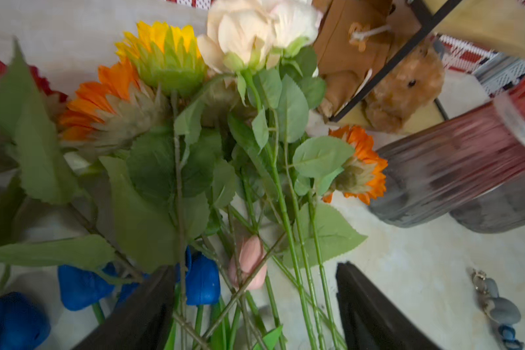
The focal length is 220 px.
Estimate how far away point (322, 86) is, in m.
0.221
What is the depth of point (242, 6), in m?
0.186
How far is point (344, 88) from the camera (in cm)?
31.9
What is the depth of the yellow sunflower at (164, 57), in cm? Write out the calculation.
Actual span ≈ 5.9 cm
Opposite edges: (142, 80), (192, 29)
Apparent span = √((192 − 142)² + (80 − 29)²) = 71 px
Depth = focal length × actual span ÷ apparent span = 220 × 5.9 ÷ 71 = 18.3 cm
